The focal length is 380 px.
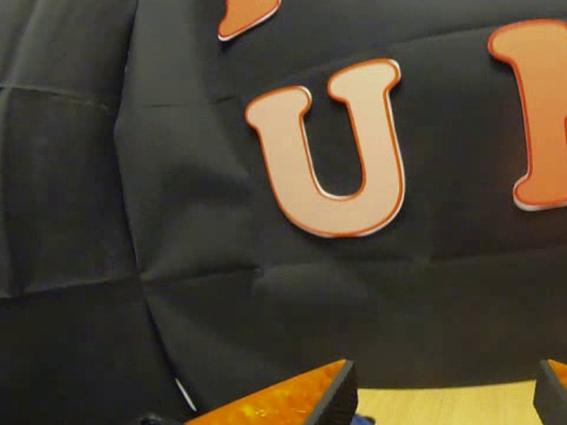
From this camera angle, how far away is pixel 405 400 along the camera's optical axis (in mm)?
650

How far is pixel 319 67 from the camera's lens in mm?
623

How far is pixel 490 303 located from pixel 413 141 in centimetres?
34.7

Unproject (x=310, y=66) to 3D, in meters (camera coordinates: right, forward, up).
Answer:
(0.031, 0.632, 0.292)

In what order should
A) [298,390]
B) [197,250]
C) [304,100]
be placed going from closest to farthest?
[298,390], [304,100], [197,250]

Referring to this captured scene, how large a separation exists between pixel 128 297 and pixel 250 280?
292 millimetres

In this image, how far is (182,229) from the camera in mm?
790

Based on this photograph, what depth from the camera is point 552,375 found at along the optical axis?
0.341 ft

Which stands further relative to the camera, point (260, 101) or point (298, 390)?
point (260, 101)

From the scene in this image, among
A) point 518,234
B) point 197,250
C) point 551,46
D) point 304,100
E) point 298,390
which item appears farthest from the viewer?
point 197,250

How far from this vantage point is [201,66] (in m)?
0.779

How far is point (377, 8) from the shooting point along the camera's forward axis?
54.5cm

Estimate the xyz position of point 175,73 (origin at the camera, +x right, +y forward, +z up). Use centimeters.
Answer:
(-27.3, 78.9, 33.6)

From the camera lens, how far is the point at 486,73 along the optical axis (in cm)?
47.0

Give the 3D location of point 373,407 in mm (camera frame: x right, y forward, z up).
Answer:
(139, 656, -448)

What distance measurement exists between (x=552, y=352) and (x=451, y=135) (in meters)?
0.500

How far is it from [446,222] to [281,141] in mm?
341

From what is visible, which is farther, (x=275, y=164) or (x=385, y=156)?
(x=275, y=164)

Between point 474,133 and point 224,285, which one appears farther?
point 224,285

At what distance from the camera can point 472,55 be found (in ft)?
1.559

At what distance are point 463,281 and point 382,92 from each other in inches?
15.36

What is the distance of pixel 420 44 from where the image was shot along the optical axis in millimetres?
516

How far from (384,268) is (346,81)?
377mm
